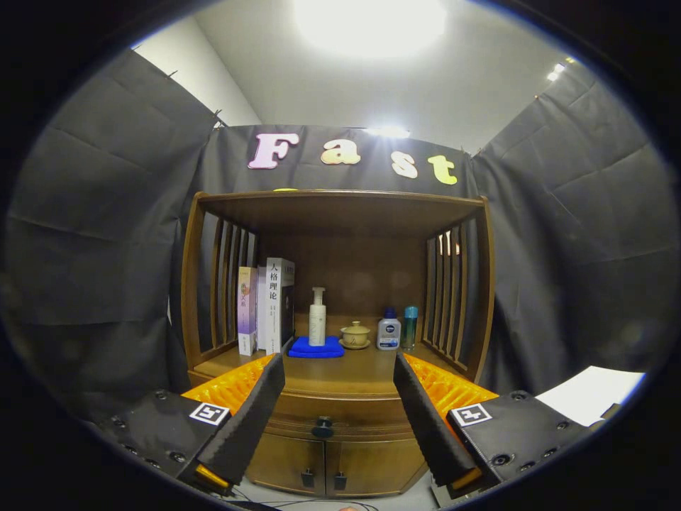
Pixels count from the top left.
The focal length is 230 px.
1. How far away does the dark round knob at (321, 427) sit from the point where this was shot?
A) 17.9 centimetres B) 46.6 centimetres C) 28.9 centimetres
C
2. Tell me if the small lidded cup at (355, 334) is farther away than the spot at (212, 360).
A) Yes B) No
A
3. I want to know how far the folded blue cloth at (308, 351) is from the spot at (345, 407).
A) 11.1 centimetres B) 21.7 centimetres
B
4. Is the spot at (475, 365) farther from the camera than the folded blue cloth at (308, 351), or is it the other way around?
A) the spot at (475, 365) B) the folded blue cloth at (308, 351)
B
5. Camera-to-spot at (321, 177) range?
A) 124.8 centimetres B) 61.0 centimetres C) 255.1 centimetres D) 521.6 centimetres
A
